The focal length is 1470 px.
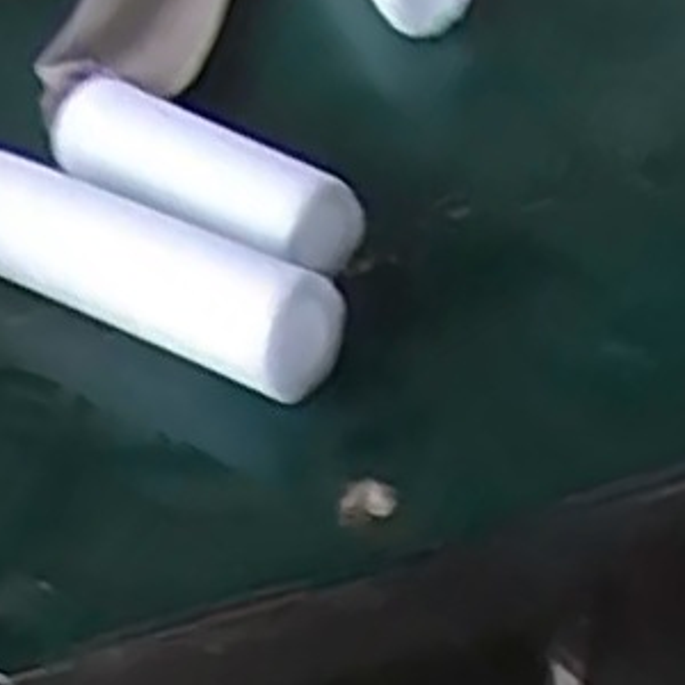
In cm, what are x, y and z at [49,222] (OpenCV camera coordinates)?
(-10.8, -4.4, 55.1)

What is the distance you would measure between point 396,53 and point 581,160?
0.138m

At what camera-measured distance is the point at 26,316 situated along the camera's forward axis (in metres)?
0.563

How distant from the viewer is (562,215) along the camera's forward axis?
23.76 inches

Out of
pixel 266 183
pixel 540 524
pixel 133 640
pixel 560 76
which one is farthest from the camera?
pixel 560 76

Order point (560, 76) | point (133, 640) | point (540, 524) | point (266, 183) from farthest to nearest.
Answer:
1. point (560, 76)
2. point (266, 183)
3. point (540, 524)
4. point (133, 640)

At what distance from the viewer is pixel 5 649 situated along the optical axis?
438mm

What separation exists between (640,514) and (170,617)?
0.542ft

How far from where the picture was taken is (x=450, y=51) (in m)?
0.698

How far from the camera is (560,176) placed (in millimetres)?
617

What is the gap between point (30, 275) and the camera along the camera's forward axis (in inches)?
21.92

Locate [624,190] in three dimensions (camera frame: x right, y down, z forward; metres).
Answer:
(0.117, -0.063, 0.613)

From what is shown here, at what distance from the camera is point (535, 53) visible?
0.686m

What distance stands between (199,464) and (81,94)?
0.658 feet

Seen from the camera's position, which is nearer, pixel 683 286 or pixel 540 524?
pixel 540 524

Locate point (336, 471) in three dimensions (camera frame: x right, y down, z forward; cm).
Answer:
(-0.2, 4.3, 49.0)

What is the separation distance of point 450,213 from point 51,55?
8.57 inches

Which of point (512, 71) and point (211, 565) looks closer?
point (211, 565)

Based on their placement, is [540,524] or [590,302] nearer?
[540,524]

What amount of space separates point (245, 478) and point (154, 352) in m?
0.071

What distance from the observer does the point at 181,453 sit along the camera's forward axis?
500 millimetres

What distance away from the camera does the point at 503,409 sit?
0.511 meters

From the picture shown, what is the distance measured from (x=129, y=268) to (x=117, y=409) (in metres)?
0.051
